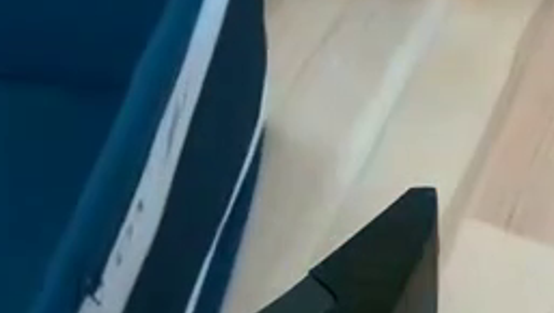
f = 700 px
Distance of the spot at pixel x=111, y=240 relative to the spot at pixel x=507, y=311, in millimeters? That's roughly 146 millimeters.
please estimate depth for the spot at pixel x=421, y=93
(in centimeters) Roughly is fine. Roughly 28 centimeters from the viewpoint.
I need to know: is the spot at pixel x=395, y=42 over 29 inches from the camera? No.
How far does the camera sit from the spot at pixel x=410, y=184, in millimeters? Looks like 261 millimeters.
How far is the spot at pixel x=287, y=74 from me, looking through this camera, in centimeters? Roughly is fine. It's about 30 centimeters away.
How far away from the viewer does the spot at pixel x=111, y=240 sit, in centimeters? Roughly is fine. That's 14 centimeters.
